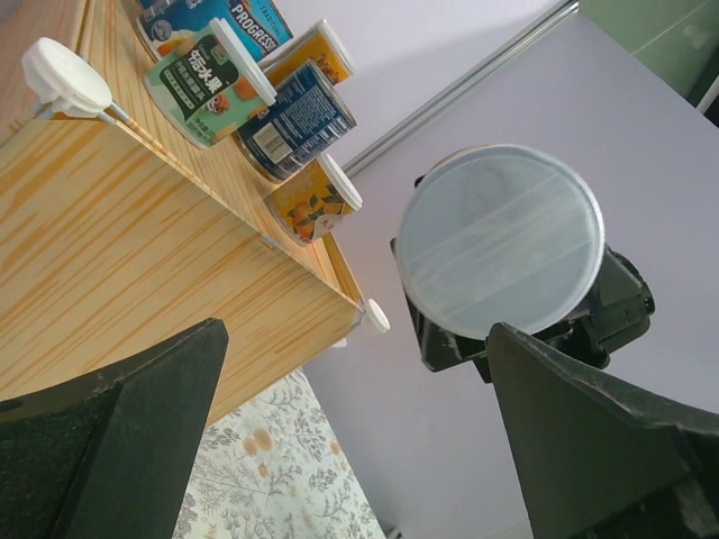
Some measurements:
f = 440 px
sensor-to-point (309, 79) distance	17.3 in
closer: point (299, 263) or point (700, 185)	point (299, 263)
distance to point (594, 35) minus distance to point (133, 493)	33.0 in
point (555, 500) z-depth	3.8 in
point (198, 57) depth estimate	11.5 in
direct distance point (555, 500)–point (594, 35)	43.7 in
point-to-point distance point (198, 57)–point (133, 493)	11.3 in
